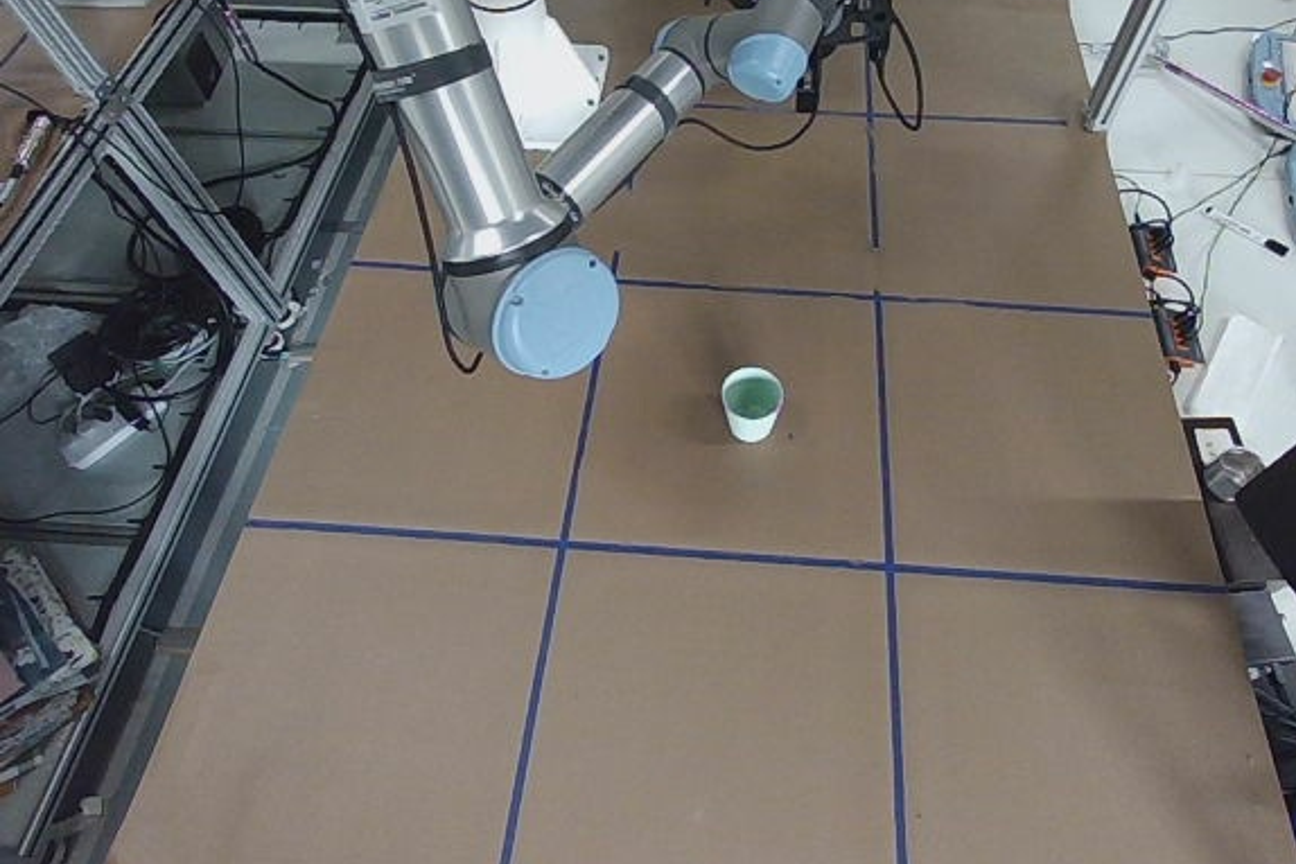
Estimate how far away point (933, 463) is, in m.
1.089
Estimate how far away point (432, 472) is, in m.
1.076
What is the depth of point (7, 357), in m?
1.998
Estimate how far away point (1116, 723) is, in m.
0.910
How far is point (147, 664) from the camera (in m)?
1.728
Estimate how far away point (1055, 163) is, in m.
1.399
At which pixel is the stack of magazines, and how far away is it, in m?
(48, 664), 1.517 m
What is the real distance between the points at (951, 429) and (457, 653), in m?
0.672
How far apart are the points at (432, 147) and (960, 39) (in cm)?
121.2
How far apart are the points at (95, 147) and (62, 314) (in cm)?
76.6
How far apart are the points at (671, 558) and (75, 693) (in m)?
1.324
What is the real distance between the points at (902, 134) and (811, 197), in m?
0.221
